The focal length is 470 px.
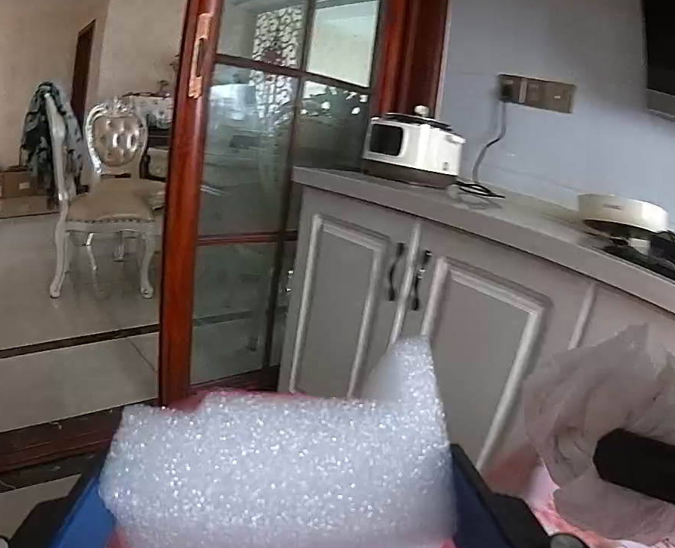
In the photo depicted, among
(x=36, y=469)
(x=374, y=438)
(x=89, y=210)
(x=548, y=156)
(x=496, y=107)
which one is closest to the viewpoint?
(x=374, y=438)

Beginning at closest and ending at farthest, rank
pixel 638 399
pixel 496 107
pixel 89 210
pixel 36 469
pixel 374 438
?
pixel 374 438, pixel 638 399, pixel 36 469, pixel 496 107, pixel 89 210

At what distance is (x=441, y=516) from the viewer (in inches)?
3.82

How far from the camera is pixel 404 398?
11.9 cm

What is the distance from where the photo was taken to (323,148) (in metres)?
1.444

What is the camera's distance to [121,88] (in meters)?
4.042

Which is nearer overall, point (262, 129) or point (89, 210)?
point (262, 129)

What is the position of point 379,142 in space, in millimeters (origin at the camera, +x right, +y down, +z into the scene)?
(118, -353, 1222)

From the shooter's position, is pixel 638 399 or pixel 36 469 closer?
pixel 638 399

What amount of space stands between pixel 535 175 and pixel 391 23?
2.218ft

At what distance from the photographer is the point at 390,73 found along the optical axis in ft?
4.805

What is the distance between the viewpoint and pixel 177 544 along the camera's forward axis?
87 millimetres

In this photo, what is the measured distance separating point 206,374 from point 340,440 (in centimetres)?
138.0

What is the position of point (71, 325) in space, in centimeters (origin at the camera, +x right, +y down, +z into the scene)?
(-117.5, 20.7, 183.0)

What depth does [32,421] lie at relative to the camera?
1156 mm

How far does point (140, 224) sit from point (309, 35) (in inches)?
55.10

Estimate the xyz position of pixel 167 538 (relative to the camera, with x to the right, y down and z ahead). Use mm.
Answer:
(-36, 57, 85)

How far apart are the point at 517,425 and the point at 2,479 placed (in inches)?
49.11

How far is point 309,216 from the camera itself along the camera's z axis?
3.900 feet

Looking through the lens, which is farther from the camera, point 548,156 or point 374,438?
point 548,156

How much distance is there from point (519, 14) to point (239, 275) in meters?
1.224

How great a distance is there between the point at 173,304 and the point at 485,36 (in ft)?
4.192

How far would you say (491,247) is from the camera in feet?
2.710
